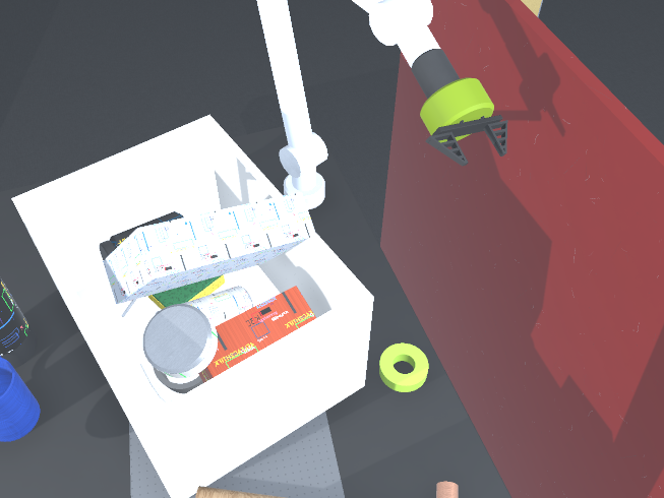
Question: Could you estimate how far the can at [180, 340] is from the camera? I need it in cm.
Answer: ~79.9 cm.

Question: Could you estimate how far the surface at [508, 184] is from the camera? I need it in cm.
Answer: ~104.4 cm.

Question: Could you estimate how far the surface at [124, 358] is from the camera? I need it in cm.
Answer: ~99.3 cm.

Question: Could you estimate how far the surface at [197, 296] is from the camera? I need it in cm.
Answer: ~104.1 cm.

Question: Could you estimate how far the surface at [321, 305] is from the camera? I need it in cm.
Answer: ~93.1 cm.

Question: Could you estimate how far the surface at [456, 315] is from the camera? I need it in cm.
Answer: ~138.7 cm.

